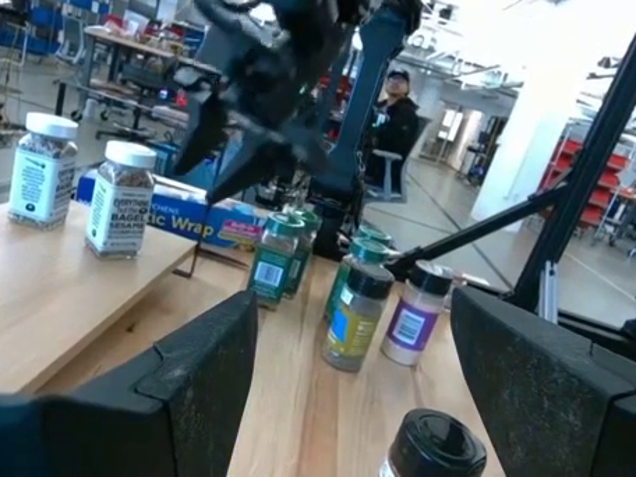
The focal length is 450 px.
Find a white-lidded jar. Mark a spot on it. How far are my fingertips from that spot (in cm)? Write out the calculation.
Where the fingertips would meet: at (350, 309), depth ≈ 11.0 cm
White-lidded jar: at (120, 195), depth ≈ 42.9 cm
Forward = object depth - fingertip depth = 42.9 - 11.0 = 31.9 cm
Right of the fingertips ≈ -18.9 cm
Down from the fingertips ≈ -5.1 cm
Straight-line distance = √(forward² + right² + down²) = √(31.9² + (-18.9)² + (-5.1)²) = 37.4 cm
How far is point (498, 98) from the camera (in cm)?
451.3
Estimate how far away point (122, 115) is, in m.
4.42
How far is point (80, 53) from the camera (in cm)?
415.4
